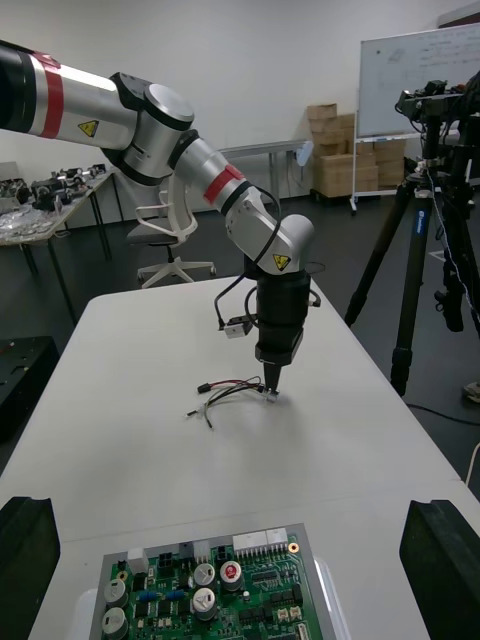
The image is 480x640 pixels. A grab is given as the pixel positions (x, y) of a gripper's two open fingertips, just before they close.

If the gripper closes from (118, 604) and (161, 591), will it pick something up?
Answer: No

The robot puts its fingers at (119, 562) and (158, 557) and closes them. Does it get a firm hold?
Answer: Yes

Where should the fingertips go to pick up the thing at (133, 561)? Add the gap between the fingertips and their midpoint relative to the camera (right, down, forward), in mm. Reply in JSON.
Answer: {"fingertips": [[119, 567], [159, 556]], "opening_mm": 36, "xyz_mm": [-87, 219, 354]}

